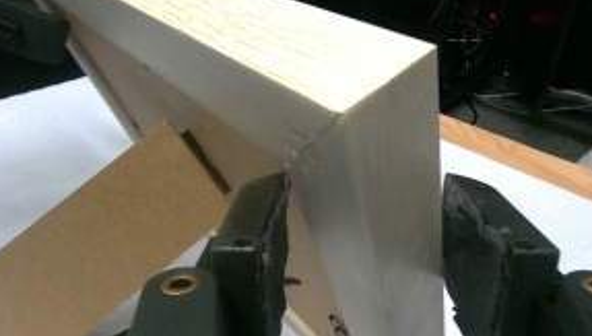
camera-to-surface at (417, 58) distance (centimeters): 7.3
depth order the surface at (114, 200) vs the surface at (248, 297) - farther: surface at (114, 200)
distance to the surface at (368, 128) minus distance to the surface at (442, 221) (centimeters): -2.7
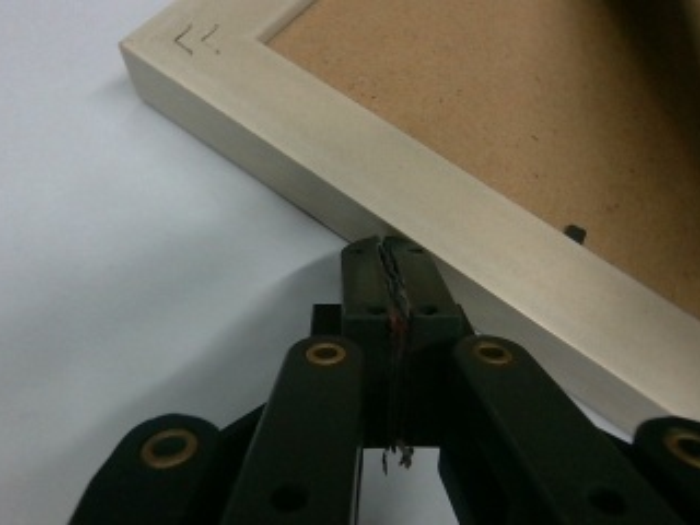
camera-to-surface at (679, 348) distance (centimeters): 10.7
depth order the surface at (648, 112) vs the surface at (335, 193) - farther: surface at (648, 112)
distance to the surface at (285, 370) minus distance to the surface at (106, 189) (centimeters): -5.0
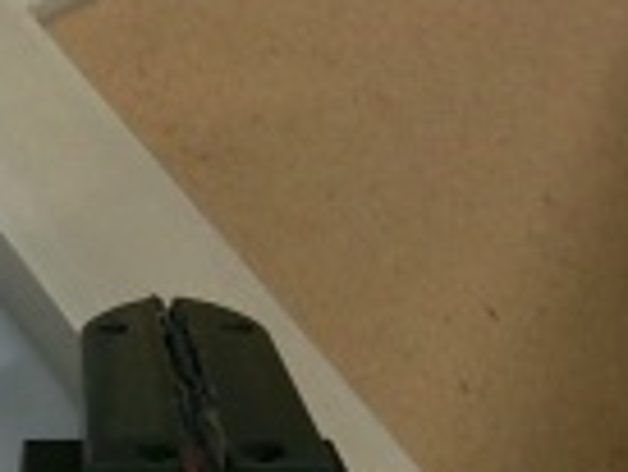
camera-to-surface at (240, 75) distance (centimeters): 16.2
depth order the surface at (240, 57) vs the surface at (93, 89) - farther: surface at (240, 57)
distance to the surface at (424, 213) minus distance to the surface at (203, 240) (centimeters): 3.2
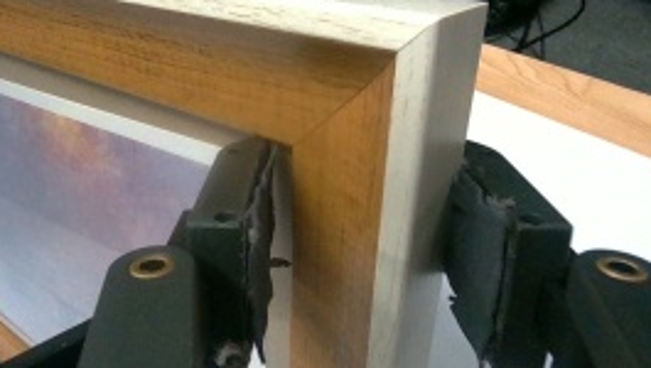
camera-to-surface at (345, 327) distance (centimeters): 9.4
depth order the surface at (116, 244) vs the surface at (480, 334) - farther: surface at (116, 244)
